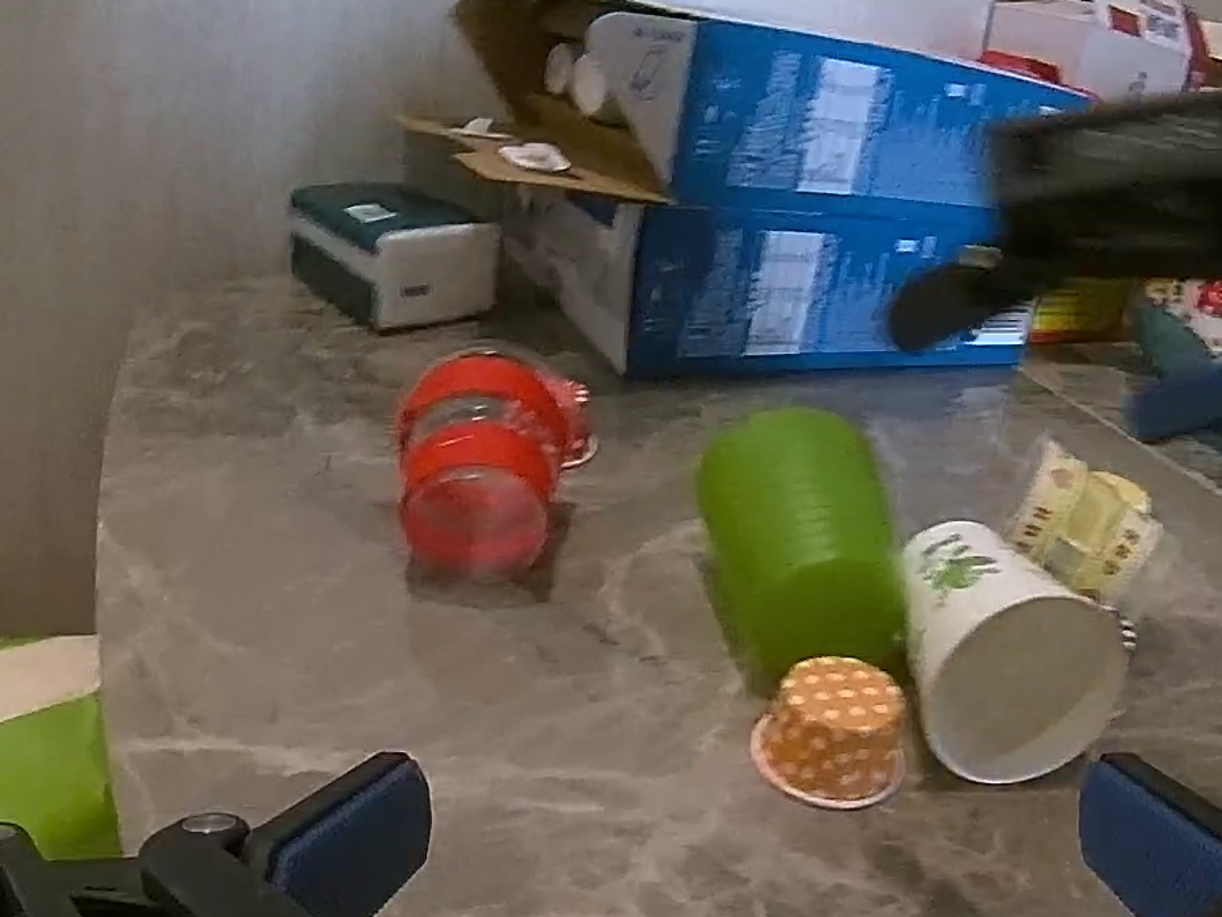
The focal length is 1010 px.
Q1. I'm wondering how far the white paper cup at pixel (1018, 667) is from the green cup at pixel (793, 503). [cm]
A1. 9.8cm.

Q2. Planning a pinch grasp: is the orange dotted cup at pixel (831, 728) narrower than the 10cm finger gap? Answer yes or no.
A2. Yes.

